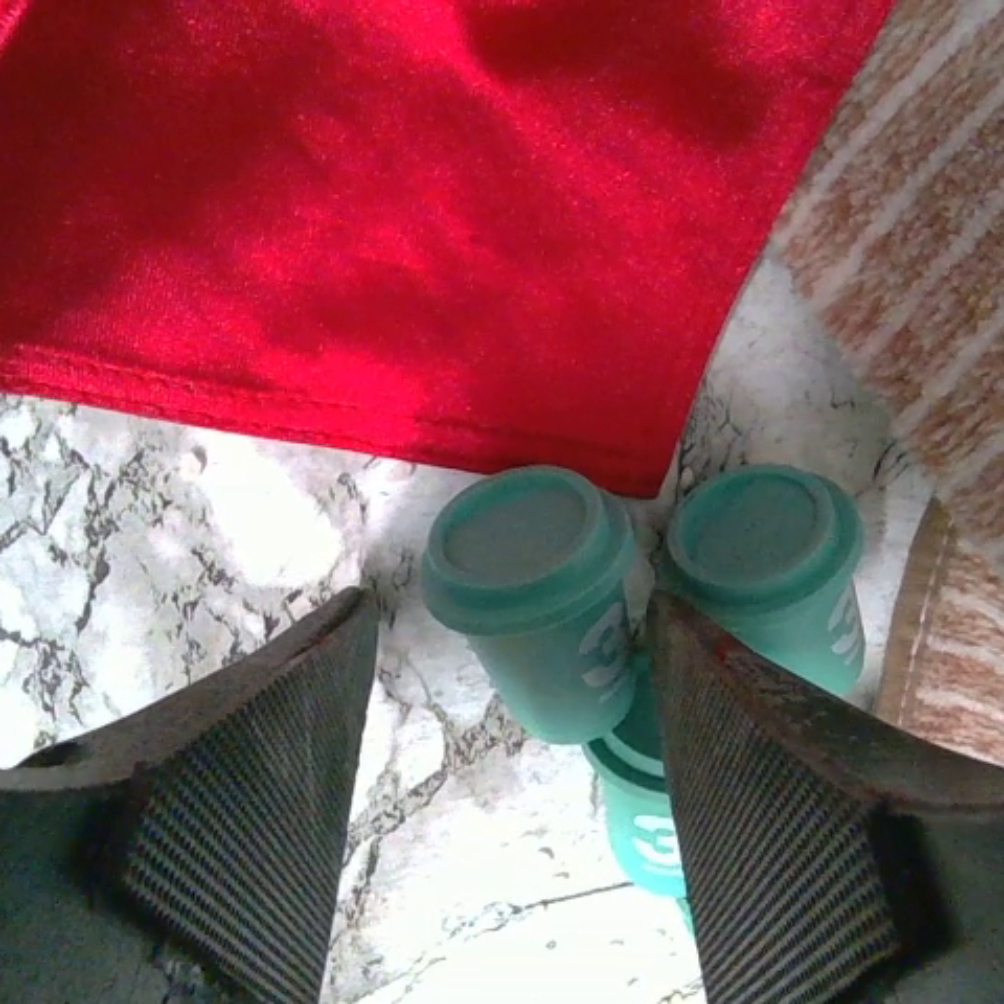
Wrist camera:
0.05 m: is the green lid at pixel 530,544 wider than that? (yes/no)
no
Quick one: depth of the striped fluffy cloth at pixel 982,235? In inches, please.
about 5.2 in
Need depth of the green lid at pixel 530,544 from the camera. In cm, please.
about 13.1 cm
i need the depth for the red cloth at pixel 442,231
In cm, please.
about 13.4 cm
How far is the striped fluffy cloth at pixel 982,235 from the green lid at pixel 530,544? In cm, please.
about 9.0 cm
